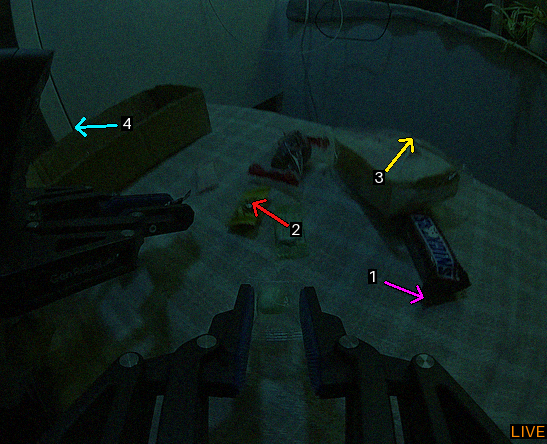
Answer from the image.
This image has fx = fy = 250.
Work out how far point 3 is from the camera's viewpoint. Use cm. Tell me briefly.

Depth: 20.0 cm.

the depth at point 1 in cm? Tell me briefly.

14.8 cm from the camera.

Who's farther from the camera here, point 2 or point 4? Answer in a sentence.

That's point 4.

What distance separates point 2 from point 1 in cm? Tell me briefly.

Around 15.0 cm, point to point.

